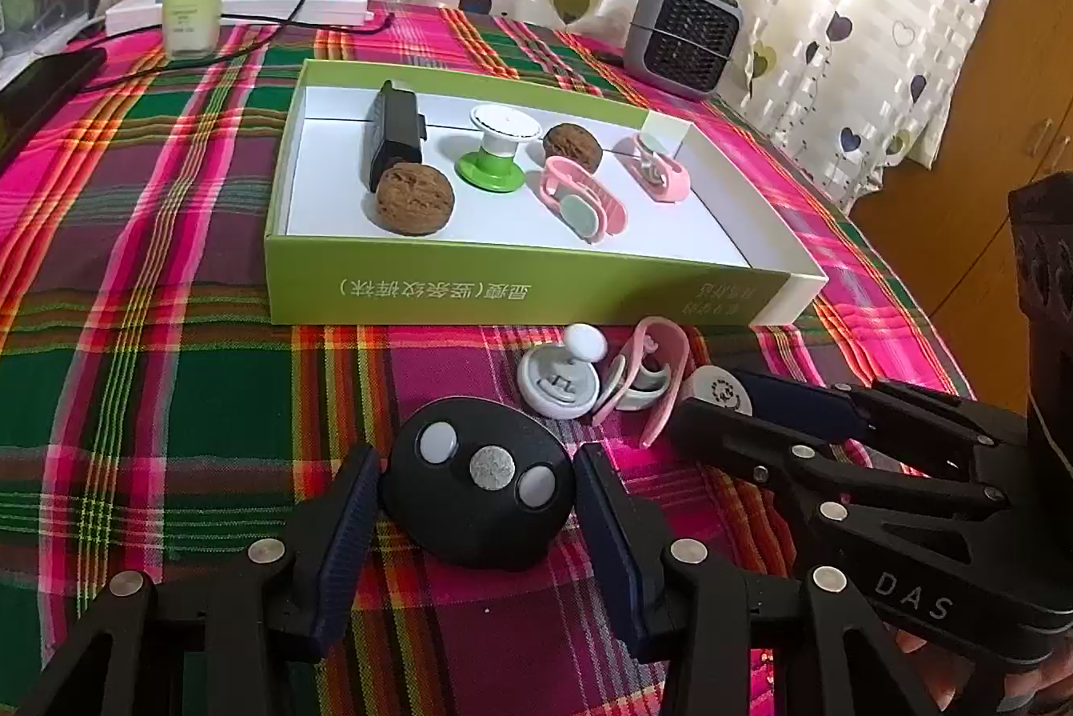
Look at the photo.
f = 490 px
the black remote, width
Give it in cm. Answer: 4.5 cm
